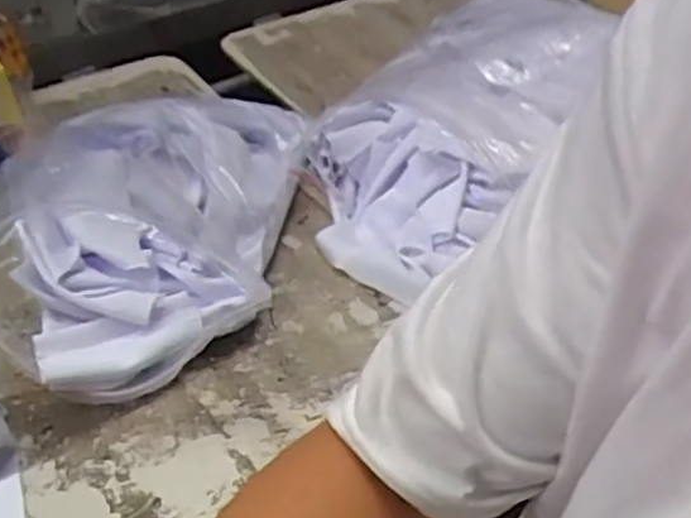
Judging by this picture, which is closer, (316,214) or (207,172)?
(207,172)

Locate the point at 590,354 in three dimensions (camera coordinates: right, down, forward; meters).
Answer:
(0.083, 0.033, 0.257)

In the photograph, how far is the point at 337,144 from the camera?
65.8cm

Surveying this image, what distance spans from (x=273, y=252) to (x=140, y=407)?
0.17m

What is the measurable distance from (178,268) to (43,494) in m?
0.17

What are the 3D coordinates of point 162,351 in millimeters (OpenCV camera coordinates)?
(-120, 61, 486)

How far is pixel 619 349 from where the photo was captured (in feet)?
0.83

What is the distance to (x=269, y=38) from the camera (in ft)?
3.04

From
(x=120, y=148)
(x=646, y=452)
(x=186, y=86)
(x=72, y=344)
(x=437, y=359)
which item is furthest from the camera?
(x=186, y=86)

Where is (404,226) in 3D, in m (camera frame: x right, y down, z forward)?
(0.046, -0.024, 0.600)

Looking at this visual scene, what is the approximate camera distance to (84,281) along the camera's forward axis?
498 mm

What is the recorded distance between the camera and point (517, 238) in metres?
0.28

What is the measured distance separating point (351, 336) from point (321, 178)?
0.18 meters

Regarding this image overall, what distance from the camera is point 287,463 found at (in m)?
0.32

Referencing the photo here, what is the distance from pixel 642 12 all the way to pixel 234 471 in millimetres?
325

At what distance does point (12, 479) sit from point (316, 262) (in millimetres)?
267

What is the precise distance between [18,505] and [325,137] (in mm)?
382

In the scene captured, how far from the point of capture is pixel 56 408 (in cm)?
48.4

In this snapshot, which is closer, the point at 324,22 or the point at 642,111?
the point at 642,111

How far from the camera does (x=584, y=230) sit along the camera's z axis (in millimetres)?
260

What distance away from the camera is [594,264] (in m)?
0.25

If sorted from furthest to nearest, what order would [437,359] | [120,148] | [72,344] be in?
[120,148]
[72,344]
[437,359]

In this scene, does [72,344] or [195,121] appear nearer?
[72,344]
